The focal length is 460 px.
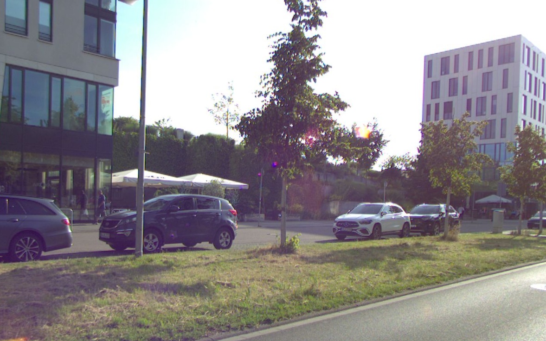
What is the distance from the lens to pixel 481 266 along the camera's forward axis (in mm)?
12039

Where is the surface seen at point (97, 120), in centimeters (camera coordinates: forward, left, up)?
(2253, 889, 248)

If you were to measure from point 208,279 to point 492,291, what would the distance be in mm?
5234

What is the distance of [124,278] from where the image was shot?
7.41 metres

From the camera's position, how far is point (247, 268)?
31.3 ft

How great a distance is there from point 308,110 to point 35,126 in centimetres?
1480

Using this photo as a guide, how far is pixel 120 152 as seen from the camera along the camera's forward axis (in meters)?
36.1

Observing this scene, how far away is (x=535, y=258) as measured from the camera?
1462 centimetres

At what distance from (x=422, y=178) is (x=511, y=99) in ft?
104

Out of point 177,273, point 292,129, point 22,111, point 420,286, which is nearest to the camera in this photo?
point 177,273

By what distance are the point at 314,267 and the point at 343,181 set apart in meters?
33.1

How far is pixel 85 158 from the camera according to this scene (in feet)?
73.7

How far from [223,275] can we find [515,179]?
24.5 metres

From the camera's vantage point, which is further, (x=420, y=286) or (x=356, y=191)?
(x=356, y=191)

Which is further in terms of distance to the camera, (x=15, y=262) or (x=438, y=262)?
(x=438, y=262)

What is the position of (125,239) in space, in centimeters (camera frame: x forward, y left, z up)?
(1136, 379, -170)

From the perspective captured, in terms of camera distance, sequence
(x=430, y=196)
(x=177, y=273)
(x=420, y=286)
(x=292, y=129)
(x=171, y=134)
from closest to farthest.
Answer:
(x=177, y=273)
(x=420, y=286)
(x=292, y=129)
(x=171, y=134)
(x=430, y=196)

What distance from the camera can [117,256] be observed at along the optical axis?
32.6 ft

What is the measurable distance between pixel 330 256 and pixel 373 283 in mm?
3777

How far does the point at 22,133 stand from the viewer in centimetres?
1972

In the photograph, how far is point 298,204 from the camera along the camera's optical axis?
35.0 m

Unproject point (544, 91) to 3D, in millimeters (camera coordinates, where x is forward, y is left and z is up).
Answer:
(79908, -41342, 11551)

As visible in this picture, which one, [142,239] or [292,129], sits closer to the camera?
[142,239]
